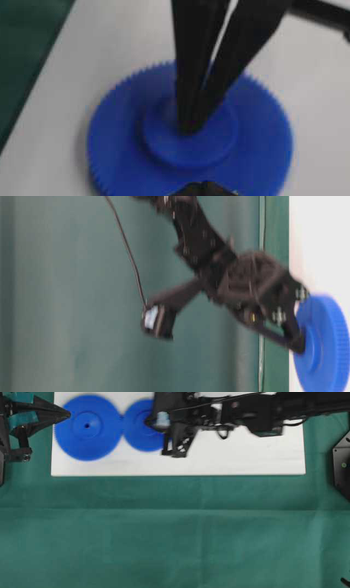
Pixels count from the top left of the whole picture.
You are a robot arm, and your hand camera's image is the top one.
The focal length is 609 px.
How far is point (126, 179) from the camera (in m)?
0.348
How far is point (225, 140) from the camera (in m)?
0.348
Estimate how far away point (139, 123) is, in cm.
36.7
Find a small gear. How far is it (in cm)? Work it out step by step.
Location: (269, 143)
Endpoints: (87, 144), (291, 130)
Apparent span = √((291 - 87)² + (144 - 130)²) = 204 px
Physical span ≈ 12.2 cm
Depth = focal length × physical span / apparent span = 609 × 12.2 / 204 = 36.4 cm
